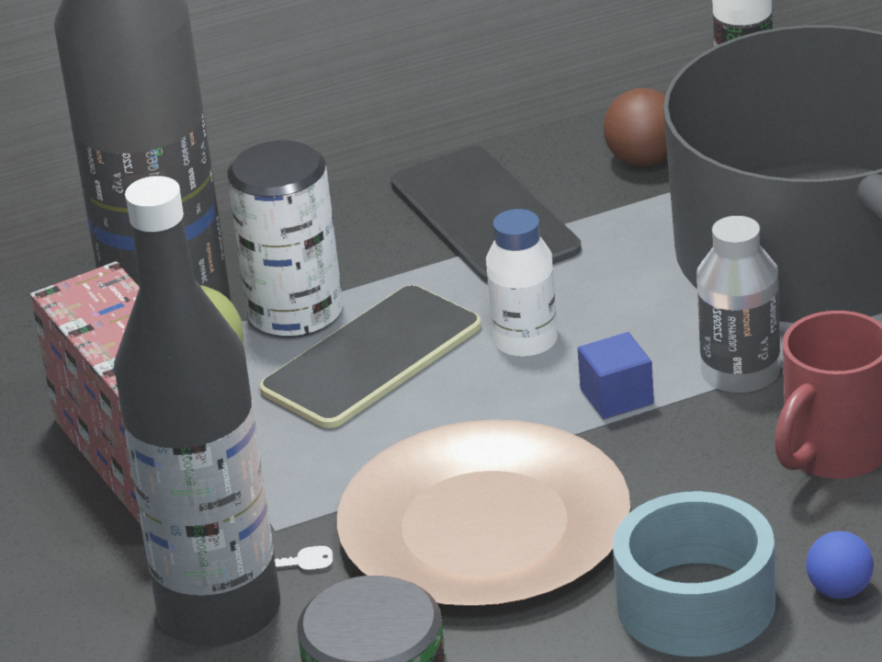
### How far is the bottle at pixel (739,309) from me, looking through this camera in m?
The depth of the bottle at pixel (739,309) is 2.03 m.

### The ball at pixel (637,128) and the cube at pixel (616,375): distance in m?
Between the ball at pixel (637,128) and the cube at pixel (616,375), the distance is 0.28 m.

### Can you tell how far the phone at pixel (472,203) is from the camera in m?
The range from the camera to the phone at pixel (472,203) is 2.26 m.

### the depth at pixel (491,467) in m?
Pixel (491,467) lies at roughly 2.02 m from the camera.

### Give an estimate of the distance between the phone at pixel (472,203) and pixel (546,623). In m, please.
The real-world distance between the phone at pixel (472,203) and pixel (546,623) is approximately 0.45 m.

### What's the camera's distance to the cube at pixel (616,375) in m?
Along the camera's viewing axis, the cube at pixel (616,375) is 2.04 m out.

